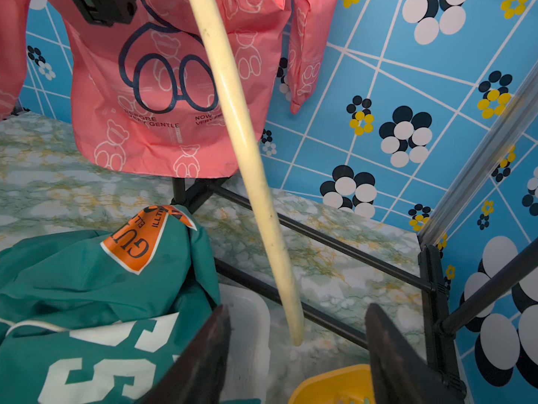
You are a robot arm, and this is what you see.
How far must the jaws travel forward to reach the level of the pink jacket (millimeters)? No need to be exact. Say it as you would aloud.

Two hundred forty-two millimetres

Does the end effector need a leftward or rightward shift to align with the pink jacket?

Left

which way in the cam pic up or down so the jaws face the pink jacket

Up

